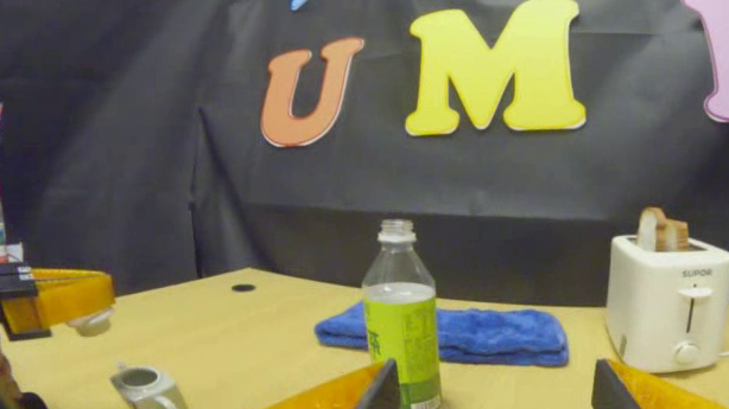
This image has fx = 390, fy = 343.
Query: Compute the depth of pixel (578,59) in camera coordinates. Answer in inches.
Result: Roughly 21.8 inches.
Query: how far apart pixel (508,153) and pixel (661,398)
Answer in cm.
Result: I get 60.0 centimetres.
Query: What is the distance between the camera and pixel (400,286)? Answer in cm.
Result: Looks like 29.8 centimetres.
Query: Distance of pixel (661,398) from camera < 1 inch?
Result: no
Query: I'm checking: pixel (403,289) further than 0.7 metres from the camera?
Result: no
